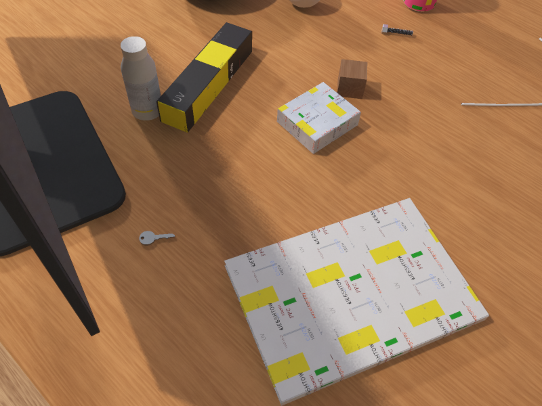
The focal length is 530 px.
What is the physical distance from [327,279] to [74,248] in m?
0.286

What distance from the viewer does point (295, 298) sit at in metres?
0.558

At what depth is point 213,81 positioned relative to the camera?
0.711m

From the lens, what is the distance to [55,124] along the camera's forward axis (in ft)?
2.259

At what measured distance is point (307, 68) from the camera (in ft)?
2.568

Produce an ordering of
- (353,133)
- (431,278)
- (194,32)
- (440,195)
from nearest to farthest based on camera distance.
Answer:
(431,278), (440,195), (353,133), (194,32)

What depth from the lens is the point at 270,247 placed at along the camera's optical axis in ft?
1.943

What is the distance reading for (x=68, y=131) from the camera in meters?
0.683

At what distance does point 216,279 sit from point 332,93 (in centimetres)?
30.6

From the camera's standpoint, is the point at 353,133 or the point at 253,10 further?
the point at 253,10

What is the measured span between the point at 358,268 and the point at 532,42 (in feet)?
1.713

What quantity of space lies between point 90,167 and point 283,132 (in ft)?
0.825

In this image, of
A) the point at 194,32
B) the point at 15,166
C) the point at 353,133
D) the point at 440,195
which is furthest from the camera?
the point at 194,32

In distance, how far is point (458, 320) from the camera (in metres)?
0.550

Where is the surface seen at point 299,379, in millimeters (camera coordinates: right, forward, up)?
(27, 510, -170)

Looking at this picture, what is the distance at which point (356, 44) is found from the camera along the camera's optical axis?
818 millimetres

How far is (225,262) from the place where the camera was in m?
0.580

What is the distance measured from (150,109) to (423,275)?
0.402 meters

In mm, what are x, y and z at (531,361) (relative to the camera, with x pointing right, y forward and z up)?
(267, 542, -162)

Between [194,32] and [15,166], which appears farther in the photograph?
[194,32]

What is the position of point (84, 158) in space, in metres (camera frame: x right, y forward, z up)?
(-0.233, 0.658, 0.055)

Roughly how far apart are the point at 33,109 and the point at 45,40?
6.14 inches
